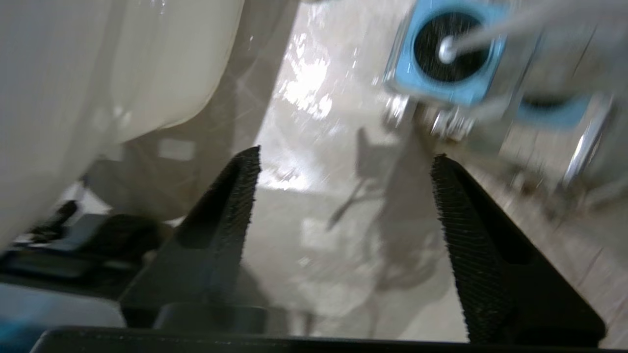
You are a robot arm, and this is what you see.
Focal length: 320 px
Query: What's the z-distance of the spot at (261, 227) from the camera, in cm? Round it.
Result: about 60 centimeters
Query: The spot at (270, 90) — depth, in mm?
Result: about 536 millimeters
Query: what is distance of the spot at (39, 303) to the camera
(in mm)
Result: about 368 millimeters
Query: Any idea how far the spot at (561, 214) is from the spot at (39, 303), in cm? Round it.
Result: about 74 centimeters
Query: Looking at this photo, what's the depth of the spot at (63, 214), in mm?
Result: about 488 millimeters
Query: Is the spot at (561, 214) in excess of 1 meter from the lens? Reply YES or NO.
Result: NO
